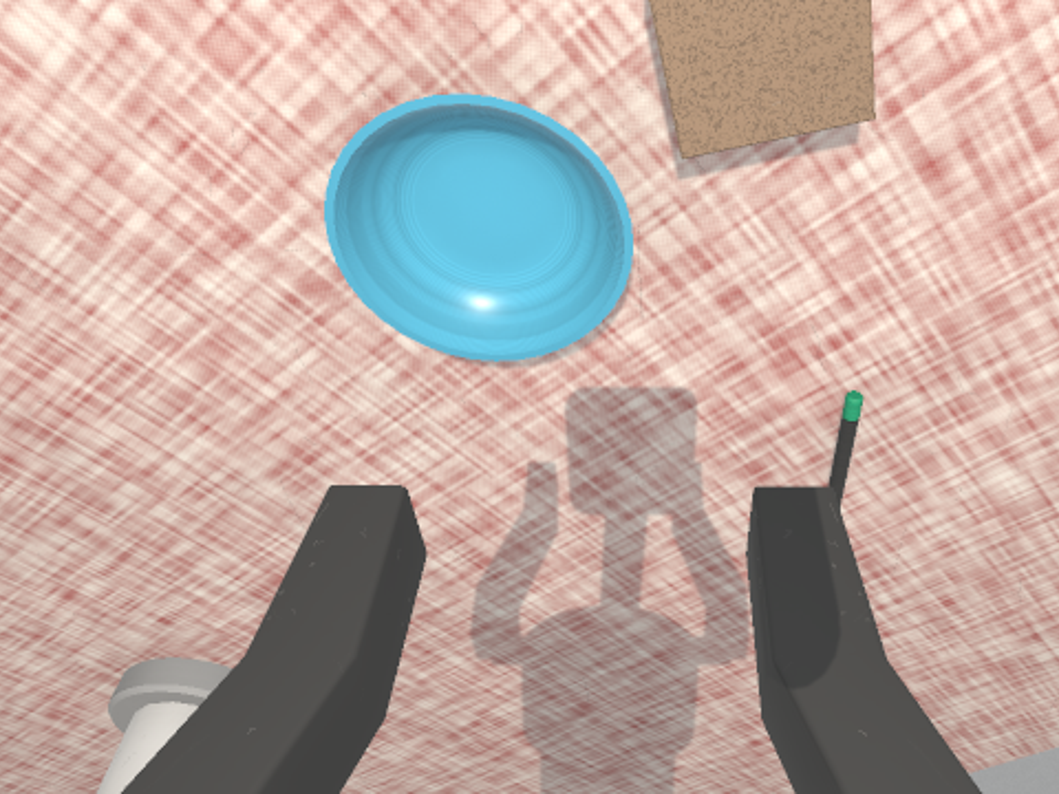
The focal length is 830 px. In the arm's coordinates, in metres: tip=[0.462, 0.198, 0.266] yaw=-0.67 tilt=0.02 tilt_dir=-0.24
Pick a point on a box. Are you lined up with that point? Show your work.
Box: at (764, 69)
Where the gripper would land: (615, 23)
Error right in the picture ≈ 0.043 m
Error up in the picture ≈ -0.006 m
Picture right, in the arm's axes = (cos(yaw), sin(yaw)) = (cos(-0.67), sin(-0.67)) = (0.784, -0.621)
Picture up, in the arm's axes = (-sin(yaw), cos(yaw)) = (0.621, 0.784)
Move = error right * picture right + error up * picture up = 0.043 * (0.784, -0.621) + (-0.006) * (0.621, 0.784) = (0.030, -0.031) m
Goal = tip + move = (0.462, 0.198) + (0.030, -0.031) = (0.492, 0.167) m
Distance to move = sqrt(0.030^2 + (-0.031)^2) = 0.043 m
Lined up (within 0.02 m)? 0.043 >= 0.02, so no
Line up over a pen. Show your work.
Pen: at (846, 442)
Where the gripper would land: (615, 23)
Error right in the picture ≈ 0.094 m
Error up in the picture ≈ -0.174 m
Picture right, in the arm's axes = (cos(yaw), sin(yaw)) = (cos(-0.67), sin(-0.67)) = (0.784, -0.621)
Picture up, in the arm's axes = (-sin(yaw), cos(yaw)) = (0.621, 0.784)
Move = error right * picture right + error up * picture up = 0.094 * (0.784, -0.621) + (-0.174) * (0.621, 0.784) = (-0.034, -0.195) m
Goal = tip + move = (0.462, 0.198) + (-0.034, -0.195) = (0.428, 0.003) m
Distance to move = sqrt((-0.034)^2 + (-0.195)^2) = 0.198 m
Lined up before the move (within 0.02 m)? 0.198 >= 0.02, so no
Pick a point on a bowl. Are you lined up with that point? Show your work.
Bowl: at (479, 228)
Where the gripper would land: (615, 23)
Error right in the picture ≈ -0.051 m
Error up in the picture ≈ -0.067 m
Picture right, in the arm's axes = (cos(yaw), sin(yaw)) = (cos(-0.67), sin(-0.67)) = (0.784, -0.621)
Picture up, in the arm's axes = (-sin(yaw), cos(yaw)) = (0.621, 0.784)
Move = error right * picture right + error up * picture up = -0.051 * (0.784, -0.621) + (-0.067) * (0.621, 0.784) = (-0.082, -0.021) m
Goal = tip + move = (0.462, 0.198) + (-0.082, -0.021) = (0.380, 0.177) m
Distance to move = sqrt((-0.082)^2 + (-0.021)^2) = 0.085 m
Lined up (within 0.02 m)? 0.085 >= 0.02, so no
